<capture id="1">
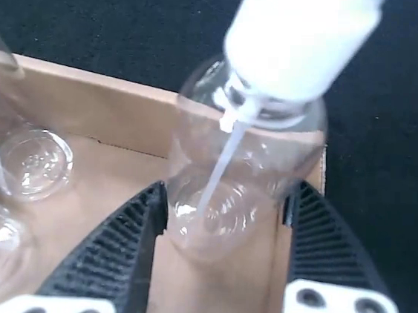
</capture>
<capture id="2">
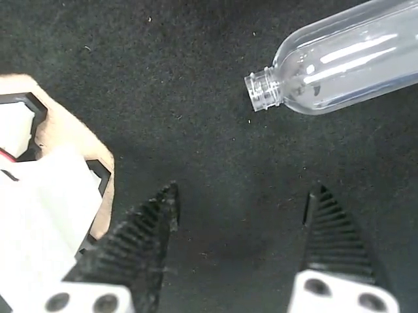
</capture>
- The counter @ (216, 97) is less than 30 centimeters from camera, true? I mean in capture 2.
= Yes.
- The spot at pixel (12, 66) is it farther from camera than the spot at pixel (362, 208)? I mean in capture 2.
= No.
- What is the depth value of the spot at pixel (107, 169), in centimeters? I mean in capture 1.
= 17.2
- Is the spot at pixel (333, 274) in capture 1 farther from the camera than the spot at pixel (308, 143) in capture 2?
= No.
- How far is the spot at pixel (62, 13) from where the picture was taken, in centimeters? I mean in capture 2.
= 15.3
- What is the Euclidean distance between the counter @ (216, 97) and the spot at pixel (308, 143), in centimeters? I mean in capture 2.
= 6.5
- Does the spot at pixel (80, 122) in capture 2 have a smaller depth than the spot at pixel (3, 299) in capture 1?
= No.
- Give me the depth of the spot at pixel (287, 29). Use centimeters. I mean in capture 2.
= 15.6
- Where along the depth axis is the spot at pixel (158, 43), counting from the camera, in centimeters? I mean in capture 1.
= 20.2
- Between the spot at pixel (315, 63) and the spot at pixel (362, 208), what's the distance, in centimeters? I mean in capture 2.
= 12.6
